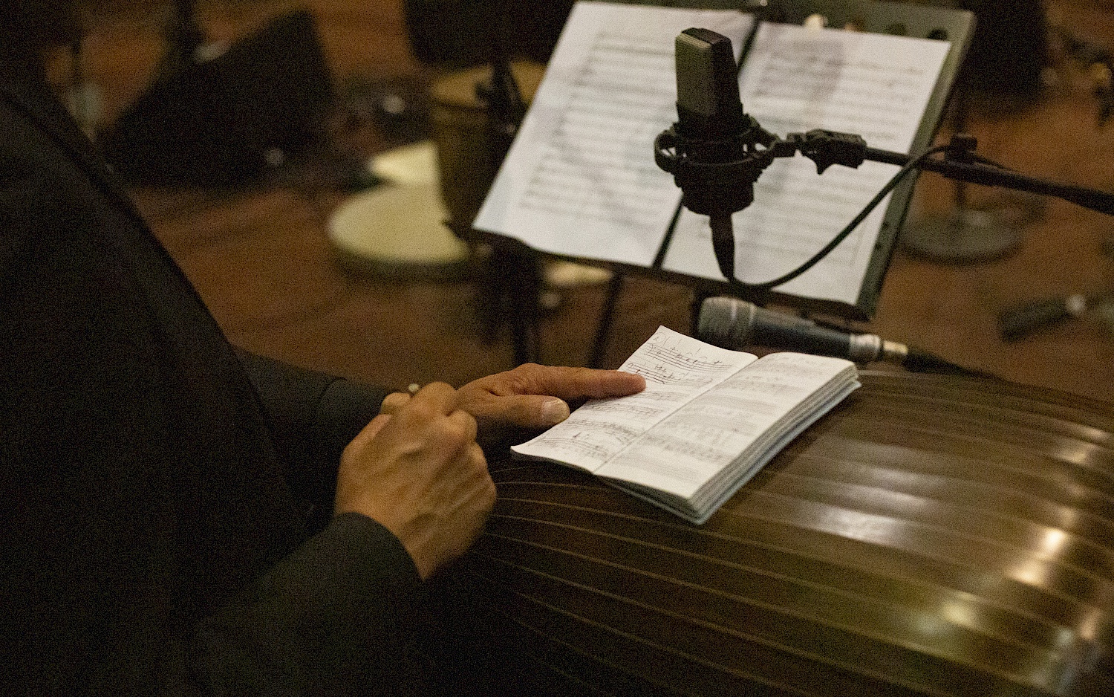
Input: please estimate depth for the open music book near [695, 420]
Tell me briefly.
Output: 93.8 cm.
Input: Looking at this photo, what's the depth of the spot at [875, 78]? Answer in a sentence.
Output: The spot at [875, 78] sits about 122.9 cm away.
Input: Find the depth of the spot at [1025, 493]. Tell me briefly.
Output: 88.0 cm.
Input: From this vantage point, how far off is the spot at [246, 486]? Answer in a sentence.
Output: It's about 97.3 cm away.
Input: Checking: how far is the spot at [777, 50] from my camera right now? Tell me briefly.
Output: 128.8 cm from the camera.
